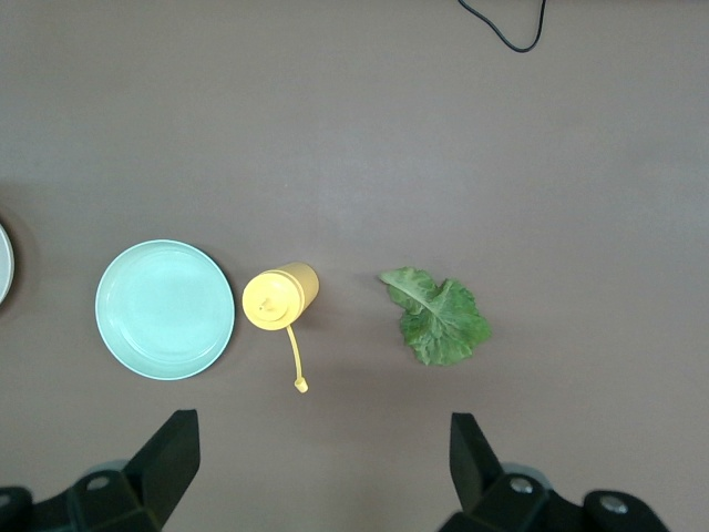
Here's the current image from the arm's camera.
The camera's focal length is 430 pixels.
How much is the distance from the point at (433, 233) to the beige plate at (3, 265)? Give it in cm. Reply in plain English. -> My estimate is 61.7 centimetres.
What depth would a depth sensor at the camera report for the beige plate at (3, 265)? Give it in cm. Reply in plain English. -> Approximately 61.0 centimetres.
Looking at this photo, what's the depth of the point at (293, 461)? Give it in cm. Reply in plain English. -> Depth: 63.1 centimetres.
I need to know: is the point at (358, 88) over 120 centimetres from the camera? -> No
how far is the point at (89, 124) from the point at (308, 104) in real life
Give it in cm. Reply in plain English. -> Around 31.7 centimetres, point to point.
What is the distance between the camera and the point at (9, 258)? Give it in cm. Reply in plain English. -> That's 60.5 centimetres.
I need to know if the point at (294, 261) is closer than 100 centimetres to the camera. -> Yes
